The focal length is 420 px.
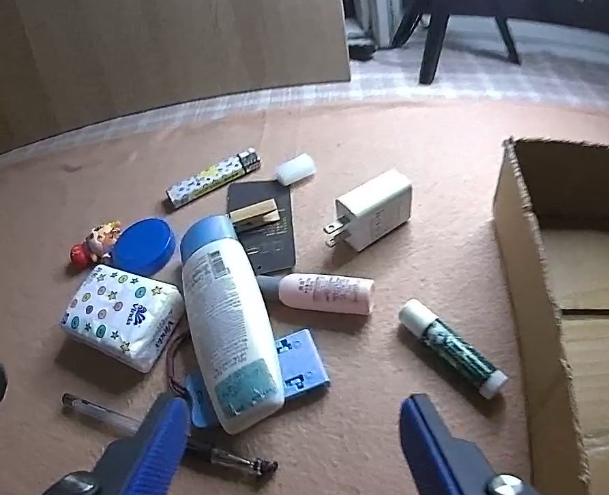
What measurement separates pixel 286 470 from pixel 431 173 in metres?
0.238

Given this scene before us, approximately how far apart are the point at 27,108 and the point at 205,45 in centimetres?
27.3

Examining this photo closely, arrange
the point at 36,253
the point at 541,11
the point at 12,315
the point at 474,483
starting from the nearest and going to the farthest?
the point at 474,483, the point at 12,315, the point at 36,253, the point at 541,11

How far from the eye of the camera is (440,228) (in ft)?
0.922

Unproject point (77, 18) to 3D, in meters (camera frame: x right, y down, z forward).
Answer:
(-0.262, -0.280, 0.394)

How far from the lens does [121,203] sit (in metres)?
0.357

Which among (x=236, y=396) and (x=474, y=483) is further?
(x=236, y=396)

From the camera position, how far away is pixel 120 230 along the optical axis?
1.089ft

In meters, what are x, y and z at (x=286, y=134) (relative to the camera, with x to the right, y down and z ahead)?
(-0.016, -0.104, 0.380)

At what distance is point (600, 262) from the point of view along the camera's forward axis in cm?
23.4

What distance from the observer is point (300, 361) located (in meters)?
0.224

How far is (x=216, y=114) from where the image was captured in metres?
0.432

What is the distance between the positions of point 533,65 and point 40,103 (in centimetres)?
63.5

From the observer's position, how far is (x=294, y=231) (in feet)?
0.982

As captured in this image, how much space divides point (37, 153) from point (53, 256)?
9.51 inches

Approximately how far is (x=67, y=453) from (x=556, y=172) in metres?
0.365

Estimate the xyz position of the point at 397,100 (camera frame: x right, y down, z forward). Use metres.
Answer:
(0.093, -0.147, 0.395)

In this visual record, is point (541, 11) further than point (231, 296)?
Yes

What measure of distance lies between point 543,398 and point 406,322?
88 mm

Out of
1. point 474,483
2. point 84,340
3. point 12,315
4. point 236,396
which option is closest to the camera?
point 474,483

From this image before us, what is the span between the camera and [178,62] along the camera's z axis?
1.425ft

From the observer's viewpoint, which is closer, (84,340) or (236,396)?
(236,396)

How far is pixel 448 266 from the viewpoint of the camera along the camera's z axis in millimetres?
260
